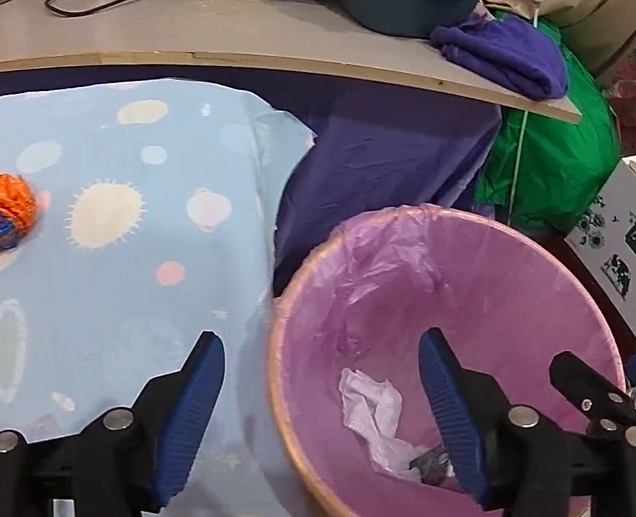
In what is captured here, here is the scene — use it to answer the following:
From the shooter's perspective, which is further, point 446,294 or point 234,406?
point 446,294

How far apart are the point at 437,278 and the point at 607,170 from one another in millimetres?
534

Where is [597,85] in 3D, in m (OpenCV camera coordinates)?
(0.673, -0.401, 0.767)

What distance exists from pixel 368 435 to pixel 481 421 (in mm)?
324

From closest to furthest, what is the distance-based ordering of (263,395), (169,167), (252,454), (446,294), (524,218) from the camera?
(252,454)
(263,395)
(169,167)
(446,294)
(524,218)

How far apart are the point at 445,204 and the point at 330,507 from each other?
1.948ft

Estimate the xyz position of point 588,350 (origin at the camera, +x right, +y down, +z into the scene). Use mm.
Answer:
(202, 73, 259)

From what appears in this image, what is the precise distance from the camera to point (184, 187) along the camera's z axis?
1.027ft

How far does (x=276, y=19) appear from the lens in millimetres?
475

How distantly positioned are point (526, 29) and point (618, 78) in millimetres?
454

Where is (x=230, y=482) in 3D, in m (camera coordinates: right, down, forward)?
(-0.046, 0.120, 0.196)

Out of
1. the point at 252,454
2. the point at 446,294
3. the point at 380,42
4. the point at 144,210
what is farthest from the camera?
the point at 380,42

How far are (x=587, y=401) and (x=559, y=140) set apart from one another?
0.582 metres

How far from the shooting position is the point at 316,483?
0.178 meters

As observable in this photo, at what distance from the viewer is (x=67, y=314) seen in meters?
0.232

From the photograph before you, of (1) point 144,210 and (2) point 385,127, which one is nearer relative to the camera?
(1) point 144,210

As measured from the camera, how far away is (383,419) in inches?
14.99

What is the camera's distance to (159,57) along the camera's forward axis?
0.395m

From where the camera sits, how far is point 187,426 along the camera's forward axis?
88 mm

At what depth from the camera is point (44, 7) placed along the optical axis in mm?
485

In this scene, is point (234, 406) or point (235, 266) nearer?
point (234, 406)

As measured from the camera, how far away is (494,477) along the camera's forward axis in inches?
2.56

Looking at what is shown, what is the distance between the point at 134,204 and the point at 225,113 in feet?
0.476
